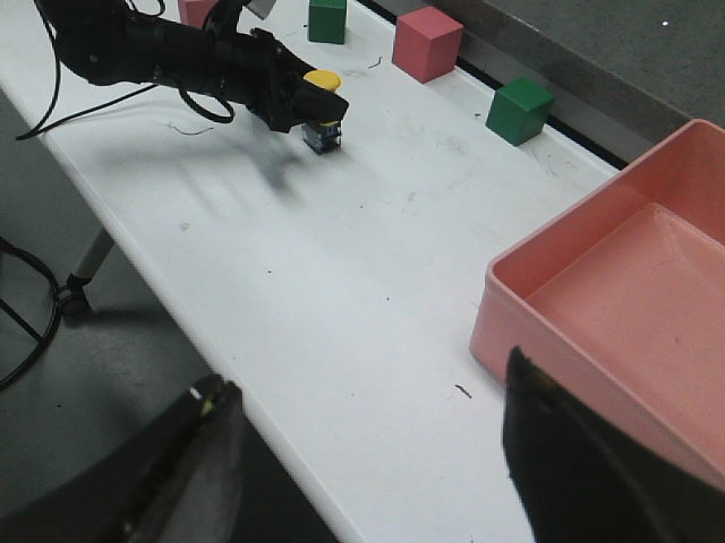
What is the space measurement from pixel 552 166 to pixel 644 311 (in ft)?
0.653

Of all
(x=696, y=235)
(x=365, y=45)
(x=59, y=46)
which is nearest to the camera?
(x=59, y=46)

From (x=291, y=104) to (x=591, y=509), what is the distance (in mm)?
494

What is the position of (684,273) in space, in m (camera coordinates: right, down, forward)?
(0.310, 0.014, 0.536)

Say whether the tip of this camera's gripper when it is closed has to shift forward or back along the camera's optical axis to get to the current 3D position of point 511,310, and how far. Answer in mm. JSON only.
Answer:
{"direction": "forward", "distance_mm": 269}

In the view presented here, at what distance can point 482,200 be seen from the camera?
0.585 metres

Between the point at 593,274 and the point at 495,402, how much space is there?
0.559 ft

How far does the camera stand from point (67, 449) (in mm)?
1096

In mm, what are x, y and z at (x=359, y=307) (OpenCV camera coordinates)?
(0, 43, 486)

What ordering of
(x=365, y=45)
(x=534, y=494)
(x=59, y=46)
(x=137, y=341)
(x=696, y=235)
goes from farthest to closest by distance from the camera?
1. (x=137, y=341)
2. (x=365, y=45)
3. (x=696, y=235)
4. (x=59, y=46)
5. (x=534, y=494)

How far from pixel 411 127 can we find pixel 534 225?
18.8 centimetres

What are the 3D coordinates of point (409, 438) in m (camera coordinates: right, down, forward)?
(0.037, 0.134, 0.416)

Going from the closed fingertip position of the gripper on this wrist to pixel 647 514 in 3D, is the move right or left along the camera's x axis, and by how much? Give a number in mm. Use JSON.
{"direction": "right", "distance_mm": 30}

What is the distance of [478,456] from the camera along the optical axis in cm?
41.2

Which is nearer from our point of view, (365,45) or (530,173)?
(530,173)

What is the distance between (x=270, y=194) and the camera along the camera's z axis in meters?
0.560

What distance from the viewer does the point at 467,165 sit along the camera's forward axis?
24.36 inches

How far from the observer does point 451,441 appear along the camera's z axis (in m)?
0.417

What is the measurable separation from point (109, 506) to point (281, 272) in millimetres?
434

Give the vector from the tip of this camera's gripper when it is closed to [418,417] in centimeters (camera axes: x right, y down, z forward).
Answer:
(4.2, 9.0, 31.0)

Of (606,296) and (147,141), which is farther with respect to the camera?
(147,141)

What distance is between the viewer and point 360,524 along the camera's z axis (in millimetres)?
375

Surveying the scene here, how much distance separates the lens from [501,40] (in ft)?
2.206

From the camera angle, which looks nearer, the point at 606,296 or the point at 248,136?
the point at 606,296

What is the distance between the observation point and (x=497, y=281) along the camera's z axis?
1.266 feet

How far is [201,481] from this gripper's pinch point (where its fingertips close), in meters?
0.038

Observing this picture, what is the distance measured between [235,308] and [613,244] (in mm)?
368
